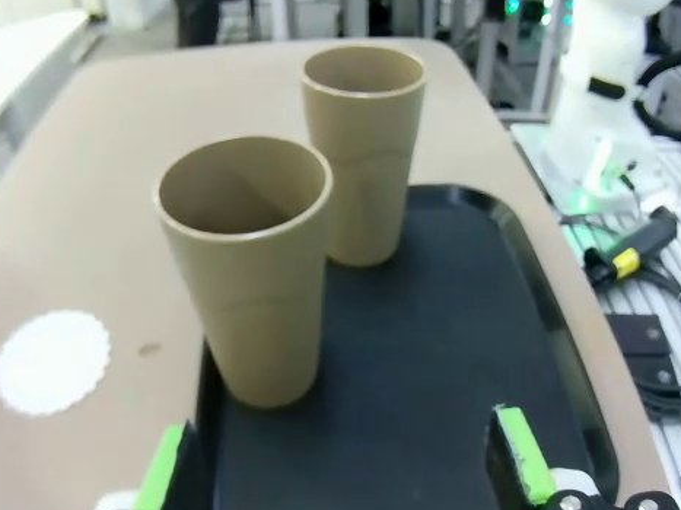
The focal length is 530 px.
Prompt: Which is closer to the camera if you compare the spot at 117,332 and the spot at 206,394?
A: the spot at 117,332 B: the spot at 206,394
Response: B

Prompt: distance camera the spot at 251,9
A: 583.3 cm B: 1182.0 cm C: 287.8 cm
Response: C

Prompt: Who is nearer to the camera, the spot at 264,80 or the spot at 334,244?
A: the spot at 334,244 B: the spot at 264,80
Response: A

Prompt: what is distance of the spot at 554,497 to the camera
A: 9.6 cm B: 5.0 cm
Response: A

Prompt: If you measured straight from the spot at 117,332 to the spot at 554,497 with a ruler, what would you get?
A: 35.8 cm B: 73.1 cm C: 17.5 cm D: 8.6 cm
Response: A

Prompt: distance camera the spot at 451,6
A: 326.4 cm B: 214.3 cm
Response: B

